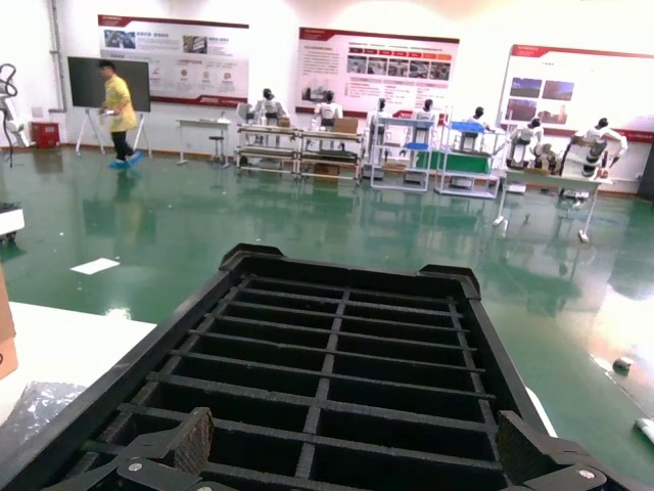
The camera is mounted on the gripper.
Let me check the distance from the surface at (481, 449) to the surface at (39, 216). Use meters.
About 4.304 meters apart.
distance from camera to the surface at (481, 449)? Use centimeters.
It's about 30.7 centimeters away.
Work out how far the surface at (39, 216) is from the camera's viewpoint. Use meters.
3.591 meters.
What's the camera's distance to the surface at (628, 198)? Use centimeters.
Approximately 636.3 centimeters.
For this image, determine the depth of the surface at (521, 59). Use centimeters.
The camera is 583.7 centimeters from the surface at (521, 59).
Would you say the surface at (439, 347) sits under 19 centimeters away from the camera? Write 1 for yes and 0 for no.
0
